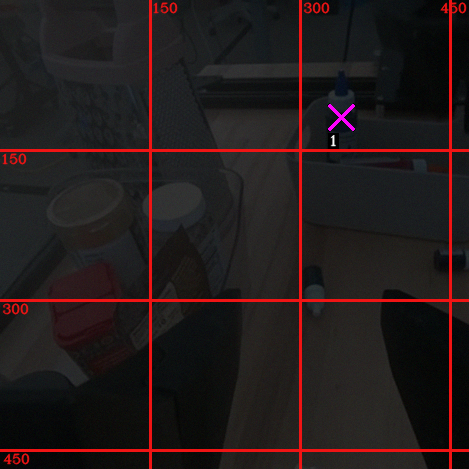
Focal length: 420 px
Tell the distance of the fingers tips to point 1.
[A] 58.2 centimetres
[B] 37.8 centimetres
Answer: B
